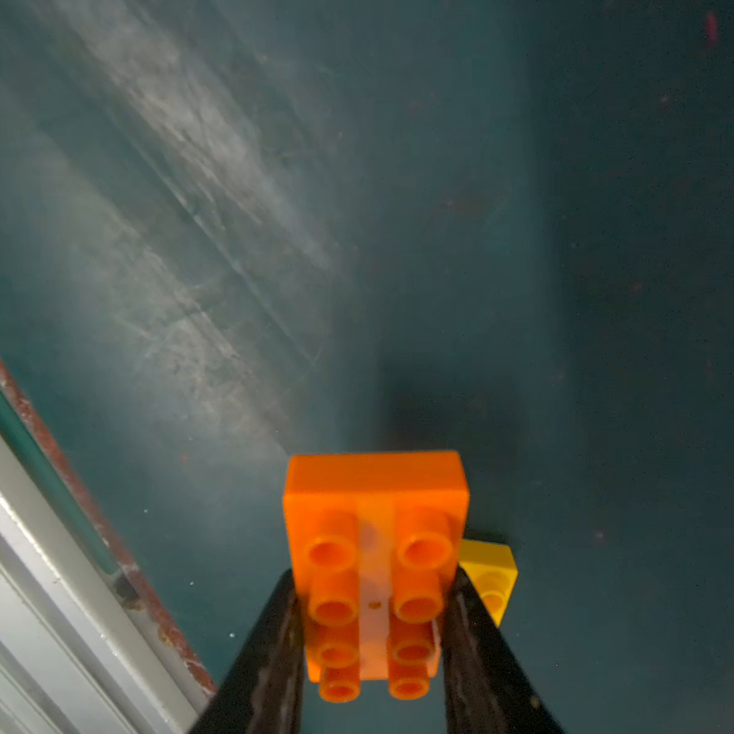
If the only one of the yellow square and the orange brick @ (375, 511) left unmoved is the one nearest the lens, is the yellow square left unmoved?
1. yes
2. no
Answer: 2. no
If the orange brick @ (375, 511) and the yellow square swapped places, would the orange brick @ (375, 511) look smaller to the camera afterward?
1. no
2. yes
Answer: 2. yes
